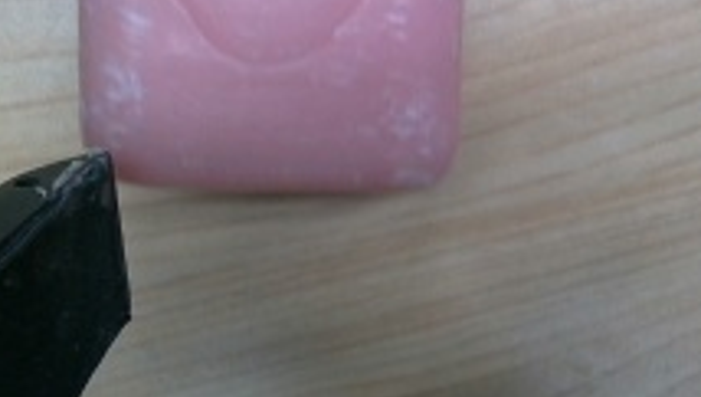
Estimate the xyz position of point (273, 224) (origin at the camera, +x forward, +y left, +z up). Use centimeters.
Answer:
(12.6, 1.3, -0.4)

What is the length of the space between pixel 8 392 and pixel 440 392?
80mm

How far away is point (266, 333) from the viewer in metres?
0.129

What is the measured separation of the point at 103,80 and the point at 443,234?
0.205 ft

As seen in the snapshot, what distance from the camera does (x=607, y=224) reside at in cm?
12.5

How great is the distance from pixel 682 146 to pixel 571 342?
41mm

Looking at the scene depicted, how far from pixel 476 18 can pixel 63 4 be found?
6.9 cm

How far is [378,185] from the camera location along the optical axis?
0.096 m

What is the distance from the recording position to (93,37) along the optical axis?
0.092 meters

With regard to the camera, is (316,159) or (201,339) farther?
(201,339)

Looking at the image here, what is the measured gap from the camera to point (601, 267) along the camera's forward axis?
0.127 meters

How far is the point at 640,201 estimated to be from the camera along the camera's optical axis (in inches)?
4.91

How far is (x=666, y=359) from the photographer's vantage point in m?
0.129

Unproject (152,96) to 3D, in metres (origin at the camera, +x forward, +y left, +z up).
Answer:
(0.092, 0.025, 0.013)

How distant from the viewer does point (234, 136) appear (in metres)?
0.093

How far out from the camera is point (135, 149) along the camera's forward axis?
0.308 ft

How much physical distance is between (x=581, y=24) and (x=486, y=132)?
0.082 ft

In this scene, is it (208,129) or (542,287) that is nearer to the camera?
(208,129)

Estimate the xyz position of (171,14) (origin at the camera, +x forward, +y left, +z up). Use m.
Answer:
(0.090, 0.022, 0.023)

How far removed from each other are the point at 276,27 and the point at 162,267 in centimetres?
5.5

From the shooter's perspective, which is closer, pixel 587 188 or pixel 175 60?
pixel 175 60
